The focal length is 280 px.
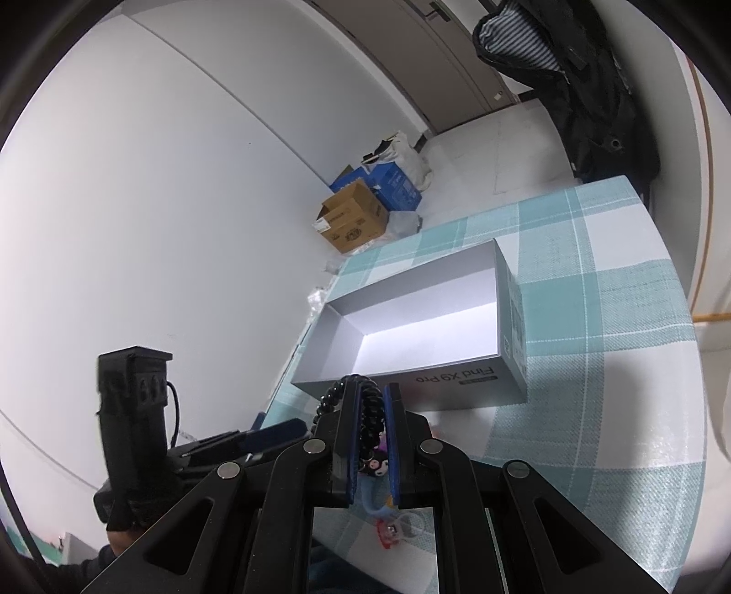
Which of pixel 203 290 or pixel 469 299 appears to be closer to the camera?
pixel 469 299

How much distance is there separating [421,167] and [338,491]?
176.0cm

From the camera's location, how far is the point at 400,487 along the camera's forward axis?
0.062 meters

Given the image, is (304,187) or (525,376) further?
(304,187)

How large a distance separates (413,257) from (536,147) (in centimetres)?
130.8

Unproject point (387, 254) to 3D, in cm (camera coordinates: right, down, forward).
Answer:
(2.0, -9.3, 40.9)

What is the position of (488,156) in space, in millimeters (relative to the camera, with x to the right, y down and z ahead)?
(650, -904, 1310)

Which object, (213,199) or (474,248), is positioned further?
(213,199)

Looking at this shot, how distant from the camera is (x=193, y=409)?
84.8 centimetres

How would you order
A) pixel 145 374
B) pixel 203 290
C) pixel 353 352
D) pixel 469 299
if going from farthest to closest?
pixel 203 290, pixel 353 352, pixel 469 299, pixel 145 374

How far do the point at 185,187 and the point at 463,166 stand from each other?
4.730 ft

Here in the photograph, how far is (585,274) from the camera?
6.91 inches

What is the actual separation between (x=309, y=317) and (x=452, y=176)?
1105 millimetres

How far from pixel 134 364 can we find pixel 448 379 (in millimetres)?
189

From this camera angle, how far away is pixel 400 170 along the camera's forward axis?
1.360 meters

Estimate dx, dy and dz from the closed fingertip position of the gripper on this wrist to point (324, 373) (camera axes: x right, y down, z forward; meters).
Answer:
(-0.049, 0.019, 0.138)

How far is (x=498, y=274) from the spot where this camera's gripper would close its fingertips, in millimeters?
103

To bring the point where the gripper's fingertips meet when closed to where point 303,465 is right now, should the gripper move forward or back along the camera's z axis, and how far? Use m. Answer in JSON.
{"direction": "back", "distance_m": 0.063}

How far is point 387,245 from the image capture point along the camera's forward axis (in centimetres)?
42.5

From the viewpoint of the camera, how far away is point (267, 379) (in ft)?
3.586

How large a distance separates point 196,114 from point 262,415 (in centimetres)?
134.4

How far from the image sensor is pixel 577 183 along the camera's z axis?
0.765 meters

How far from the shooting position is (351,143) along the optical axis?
1.520m

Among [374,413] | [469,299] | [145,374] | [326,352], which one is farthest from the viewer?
[326,352]

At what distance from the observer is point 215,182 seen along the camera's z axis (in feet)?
3.092

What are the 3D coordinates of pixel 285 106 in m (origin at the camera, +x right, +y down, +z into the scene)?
(-0.483, -1.157, 1.176)

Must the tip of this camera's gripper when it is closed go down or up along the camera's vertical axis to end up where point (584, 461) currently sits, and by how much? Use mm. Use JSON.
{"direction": "down", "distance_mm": 45}
